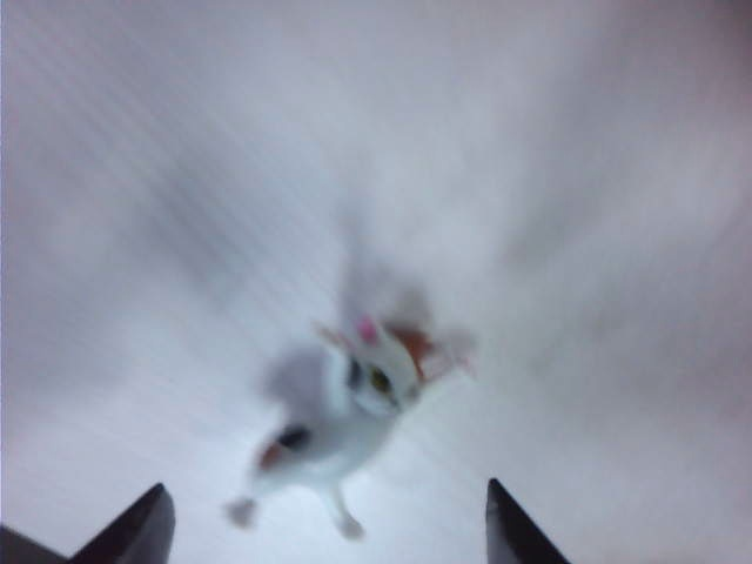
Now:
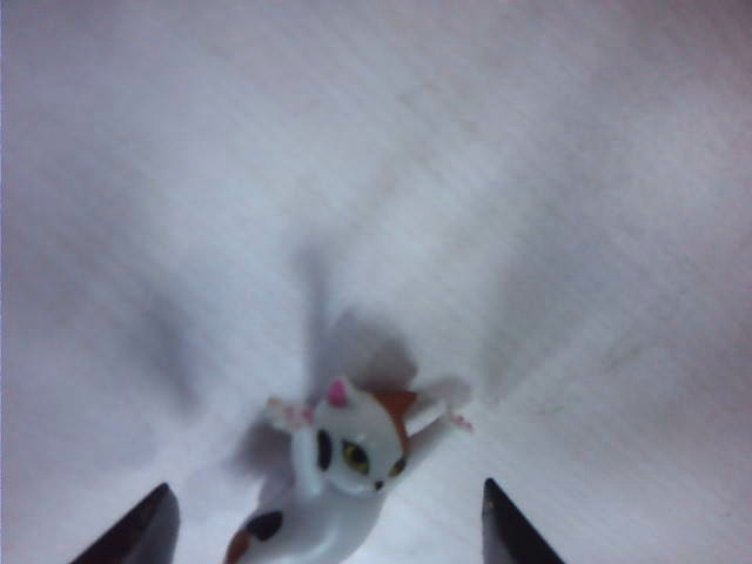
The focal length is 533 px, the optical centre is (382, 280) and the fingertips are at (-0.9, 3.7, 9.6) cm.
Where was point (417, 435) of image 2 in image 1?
[427, 376]
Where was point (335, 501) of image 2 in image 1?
[356, 418]
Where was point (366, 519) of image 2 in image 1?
[378, 439]
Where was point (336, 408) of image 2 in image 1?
[365, 339]
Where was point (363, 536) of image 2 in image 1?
[372, 453]
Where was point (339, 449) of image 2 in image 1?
[366, 372]
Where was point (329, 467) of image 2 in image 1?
[356, 386]
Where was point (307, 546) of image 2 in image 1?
[326, 453]
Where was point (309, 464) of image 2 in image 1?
[339, 381]
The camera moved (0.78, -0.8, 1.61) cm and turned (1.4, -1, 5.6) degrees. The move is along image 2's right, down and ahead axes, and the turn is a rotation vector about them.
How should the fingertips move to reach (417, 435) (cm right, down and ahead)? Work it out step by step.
Same point in image 1: (427, 376)
Lens distortion: small
Without the rotation = (427, 376) rotated by (-1.4, 1, -5.6) degrees = (446, 384)
Disparity in y = 384 − 435 = -51 px
Pixels from centre = 384 − 280 = 104 px
Depth = (focal length × move down − pixels from centre × move ahead) / disparity = (533 × (-0.8) − 104 × 1.61) / (-51) = (-426.4 − 167.44) / (-51) = -593.84 / (-51) = 11.6 cm
Right of the camera = (x − centre x) × depth / focal length = (417 − 382) × 11.6 / 533 = 0.8 cm
Down from the camera = (y − centre y) × depth / focal length = (435 − 280) × 11.6 / 533 = 3.4 cm
Offset = (right, down, depth) − fingertips = (0.8, 3.4, 11.6) − (-0.9, 3.7, 9.6) = (1.7, -0.3, 2.0) cm
Would the fingertips close on that exact spot? no
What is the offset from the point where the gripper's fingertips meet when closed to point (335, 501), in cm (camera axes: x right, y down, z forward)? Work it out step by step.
Same point in image 1: (356, 418)
Lens distortion: small
Without the rotation = (356, 418) rotated by (-1.4, 1, -5.6) degrees = (379, 433)
Disparity in y = 433 − 501 = -68 px
Pixels from centre = 433 − 280 = 153 px
Depth = (focal length × move down − pixels from centre × move ahead) / disparity = (533 × (-0.8) − 153 × 1.61) / (-68) = (-426.4 − 246.33) / (-68) = -672.73 / (-68) = 9.9 cm
Right of the camera = (x − centre x) × depth / focal length = (335 − 382) × 9.9 / 533 = -0.9 cm
Down from the camera = (y − centre y) × depth / focal length = (501 − 280) × 9.9 / 533 = 4.1 cm
Offset = (right, down, depth) − fingertips = (-0.9, 4.1, 9.9) − (-0.9, 3.7, 9.6) = (0.0, 0.4, 0.3) cm
Would the fingertips close on that exact spot? yes
